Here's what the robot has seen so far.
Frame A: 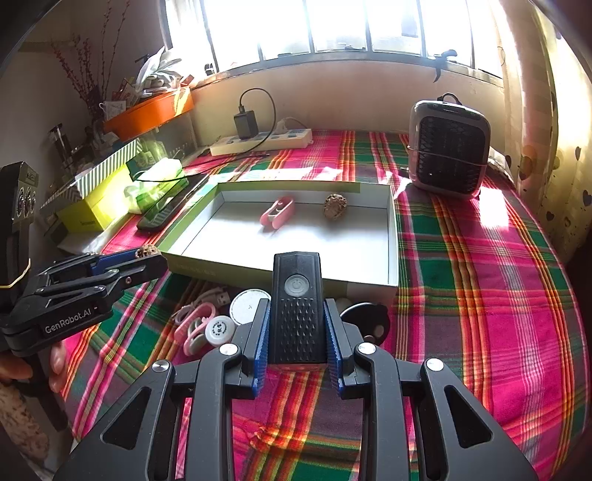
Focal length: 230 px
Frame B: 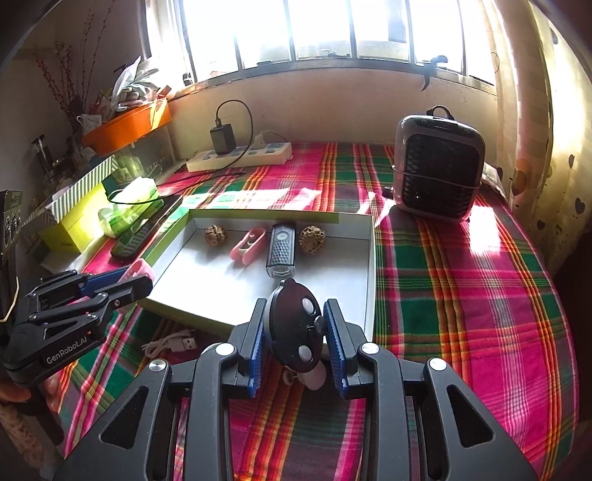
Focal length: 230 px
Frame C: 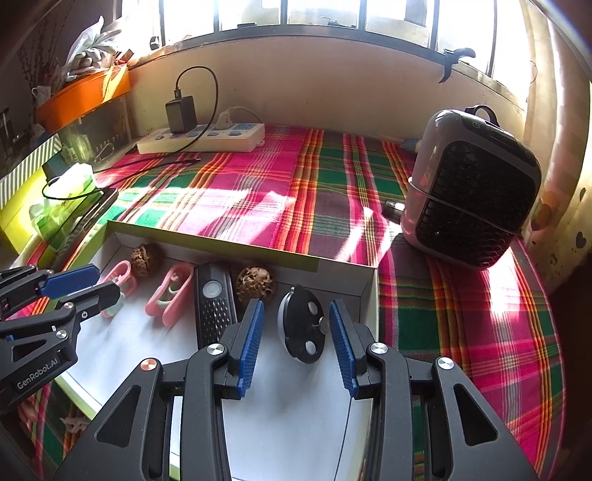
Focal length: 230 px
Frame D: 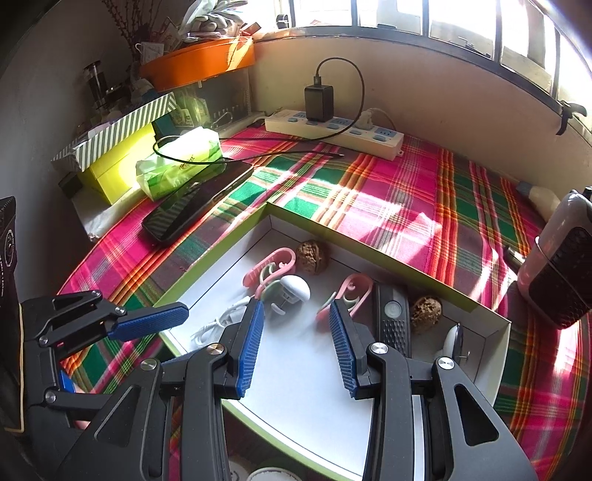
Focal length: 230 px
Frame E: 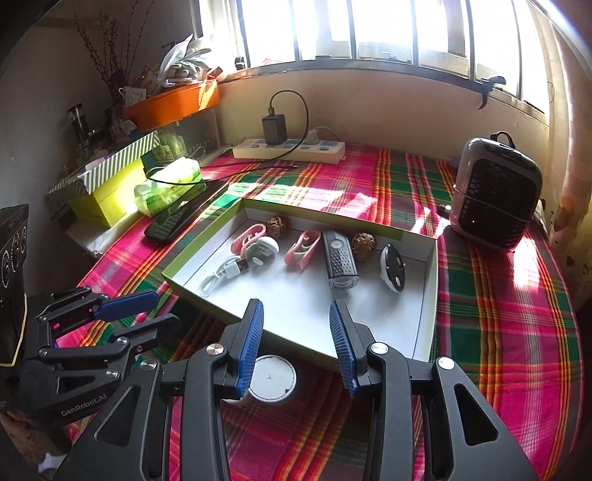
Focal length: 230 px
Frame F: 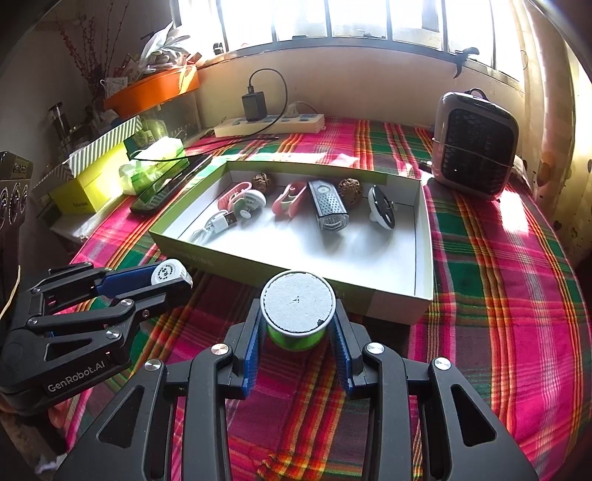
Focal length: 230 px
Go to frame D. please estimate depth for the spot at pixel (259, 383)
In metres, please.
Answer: 0.140
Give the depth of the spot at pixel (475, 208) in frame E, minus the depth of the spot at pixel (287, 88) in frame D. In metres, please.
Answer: -0.226
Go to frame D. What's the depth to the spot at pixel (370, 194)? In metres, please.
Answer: 0.260
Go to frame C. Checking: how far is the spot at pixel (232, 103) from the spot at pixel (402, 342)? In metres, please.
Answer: 0.482
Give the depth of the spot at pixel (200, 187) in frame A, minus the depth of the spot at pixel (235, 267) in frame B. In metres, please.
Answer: 0.145
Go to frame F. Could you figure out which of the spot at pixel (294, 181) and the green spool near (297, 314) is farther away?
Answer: spot at pixel (294, 181)
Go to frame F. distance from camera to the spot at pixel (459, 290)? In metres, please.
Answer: 0.152
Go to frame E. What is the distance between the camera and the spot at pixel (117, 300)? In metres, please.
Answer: 0.134
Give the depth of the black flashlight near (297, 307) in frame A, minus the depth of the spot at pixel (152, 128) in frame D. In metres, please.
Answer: -0.219
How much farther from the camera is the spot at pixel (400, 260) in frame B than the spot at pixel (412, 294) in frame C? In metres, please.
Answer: 0.064
